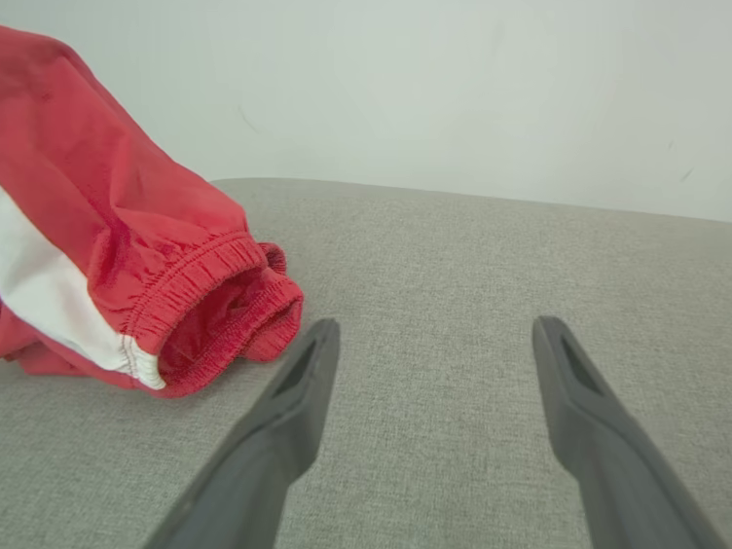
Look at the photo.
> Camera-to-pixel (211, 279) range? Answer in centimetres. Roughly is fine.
21 centimeters.
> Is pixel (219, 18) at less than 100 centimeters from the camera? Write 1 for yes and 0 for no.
1
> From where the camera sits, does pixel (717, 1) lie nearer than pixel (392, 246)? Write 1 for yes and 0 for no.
0
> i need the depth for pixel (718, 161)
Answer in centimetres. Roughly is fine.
55 centimeters.
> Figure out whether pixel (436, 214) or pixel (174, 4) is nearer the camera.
Pixel (436, 214).
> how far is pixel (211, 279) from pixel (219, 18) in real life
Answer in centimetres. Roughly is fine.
53 centimeters.
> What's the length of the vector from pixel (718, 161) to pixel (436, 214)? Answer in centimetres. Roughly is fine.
42 centimeters.
